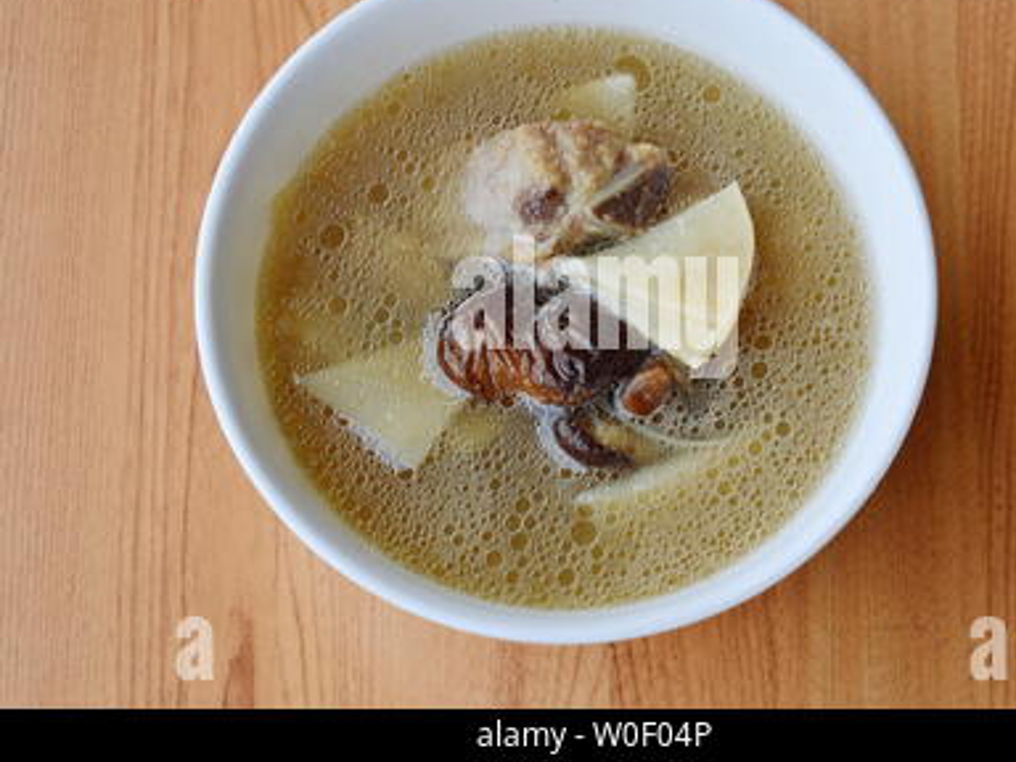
How wide does the soup measure (centimeters)? Tell me briefly.
Answer: Best guess: 14.0 cm.
Quick one: is the bowl rim under 40 cm wide? Yes or no?
Answer: yes
